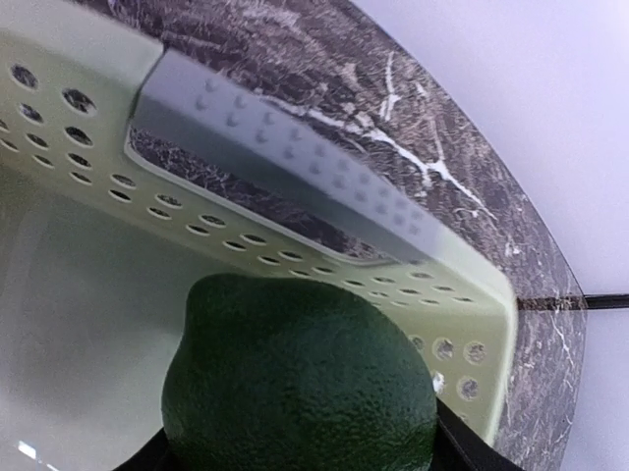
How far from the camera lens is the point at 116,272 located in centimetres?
11.1

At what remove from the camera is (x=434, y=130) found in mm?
248

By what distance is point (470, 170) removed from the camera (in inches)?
10.79

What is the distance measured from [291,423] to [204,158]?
0.055 meters

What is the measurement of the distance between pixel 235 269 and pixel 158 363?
0.050m

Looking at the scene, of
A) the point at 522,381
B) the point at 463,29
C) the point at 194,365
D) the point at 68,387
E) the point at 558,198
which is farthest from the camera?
the point at 558,198

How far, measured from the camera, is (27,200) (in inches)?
3.66

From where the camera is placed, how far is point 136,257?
116mm

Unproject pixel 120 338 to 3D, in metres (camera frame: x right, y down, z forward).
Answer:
(-0.069, 0.038, 0.109)

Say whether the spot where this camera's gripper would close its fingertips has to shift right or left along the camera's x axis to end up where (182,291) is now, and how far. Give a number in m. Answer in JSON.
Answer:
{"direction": "left", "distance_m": 0.051}

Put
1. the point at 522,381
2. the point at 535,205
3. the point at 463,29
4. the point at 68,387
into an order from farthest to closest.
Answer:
the point at 535,205 → the point at 522,381 → the point at 463,29 → the point at 68,387

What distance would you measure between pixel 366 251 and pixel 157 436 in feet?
0.248

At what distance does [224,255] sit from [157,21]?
0.395 ft

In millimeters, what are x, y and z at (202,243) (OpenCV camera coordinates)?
(-38, 2, 121)

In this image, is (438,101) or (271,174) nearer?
(271,174)

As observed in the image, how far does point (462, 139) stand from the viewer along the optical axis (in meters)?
0.274

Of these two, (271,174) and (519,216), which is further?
(519,216)

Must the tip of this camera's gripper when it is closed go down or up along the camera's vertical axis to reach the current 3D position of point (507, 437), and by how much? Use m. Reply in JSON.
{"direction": "down", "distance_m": 0.177}

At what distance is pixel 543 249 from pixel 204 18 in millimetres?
475

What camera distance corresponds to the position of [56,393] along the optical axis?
0.298ft

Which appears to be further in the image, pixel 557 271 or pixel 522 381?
pixel 557 271

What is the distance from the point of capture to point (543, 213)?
424 millimetres

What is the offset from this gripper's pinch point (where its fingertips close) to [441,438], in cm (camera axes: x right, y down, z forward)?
(3.2, -0.3, -2.2)

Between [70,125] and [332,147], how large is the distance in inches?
2.44

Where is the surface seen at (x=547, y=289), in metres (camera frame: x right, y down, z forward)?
(0.344, 0.075, 0.391)

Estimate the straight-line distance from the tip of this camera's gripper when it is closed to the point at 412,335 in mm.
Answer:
72

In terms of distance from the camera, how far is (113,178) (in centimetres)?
8.5
